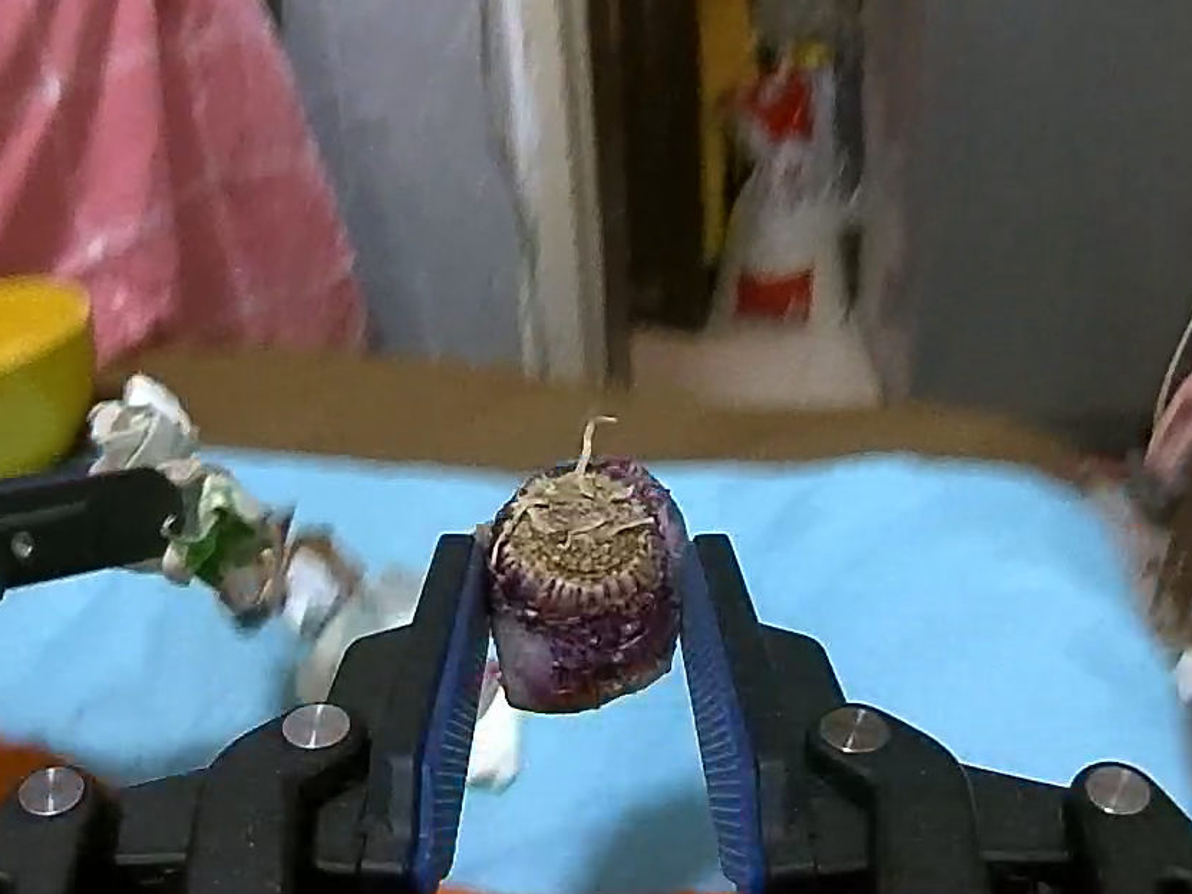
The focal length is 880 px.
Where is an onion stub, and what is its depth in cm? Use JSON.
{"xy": [584, 590], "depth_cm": 11.3}
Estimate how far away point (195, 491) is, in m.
0.167
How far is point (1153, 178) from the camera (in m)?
0.920
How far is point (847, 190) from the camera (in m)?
1.586
